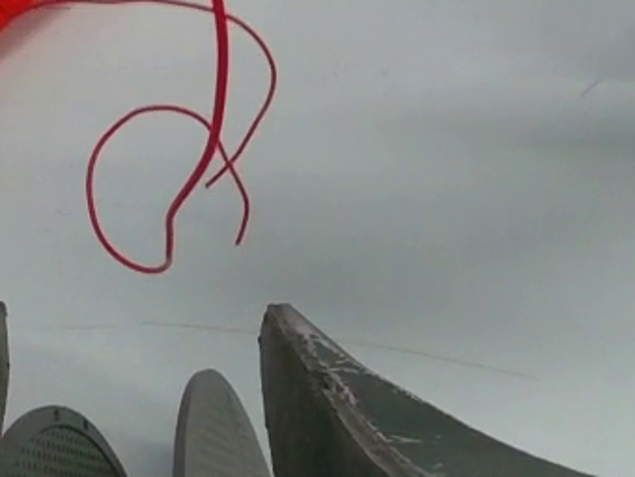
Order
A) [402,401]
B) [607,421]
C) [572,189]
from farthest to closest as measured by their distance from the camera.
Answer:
[572,189], [607,421], [402,401]

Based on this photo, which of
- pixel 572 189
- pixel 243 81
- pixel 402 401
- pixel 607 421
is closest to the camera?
pixel 402 401

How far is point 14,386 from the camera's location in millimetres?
410

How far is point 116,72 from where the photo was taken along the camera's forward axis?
1.524ft

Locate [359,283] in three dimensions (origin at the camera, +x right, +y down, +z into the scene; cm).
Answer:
(1.8, 2.2, 41.1)

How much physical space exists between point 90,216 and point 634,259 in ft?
0.88

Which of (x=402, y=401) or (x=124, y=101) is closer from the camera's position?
(x=402, y=401)

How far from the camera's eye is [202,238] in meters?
0.43

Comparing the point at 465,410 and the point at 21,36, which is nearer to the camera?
the point at 465,410

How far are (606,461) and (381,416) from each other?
1.020ft

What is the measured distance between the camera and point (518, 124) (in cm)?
42.9

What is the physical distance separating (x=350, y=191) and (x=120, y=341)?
0.467ft

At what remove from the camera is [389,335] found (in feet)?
1.32

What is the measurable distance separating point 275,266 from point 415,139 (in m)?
0.10

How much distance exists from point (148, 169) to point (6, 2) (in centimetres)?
13.3

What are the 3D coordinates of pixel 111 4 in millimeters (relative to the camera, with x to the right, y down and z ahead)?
(-127, -145, 481)

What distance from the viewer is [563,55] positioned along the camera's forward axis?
1.441 ft

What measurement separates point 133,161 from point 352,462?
379mm

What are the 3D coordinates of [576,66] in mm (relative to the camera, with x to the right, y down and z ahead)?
(126, -87, 436)

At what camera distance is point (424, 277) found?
16.11 inches

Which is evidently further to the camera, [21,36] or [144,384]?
[21,36]

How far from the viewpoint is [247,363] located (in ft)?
1.32

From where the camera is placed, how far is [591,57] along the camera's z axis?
437 millimetres
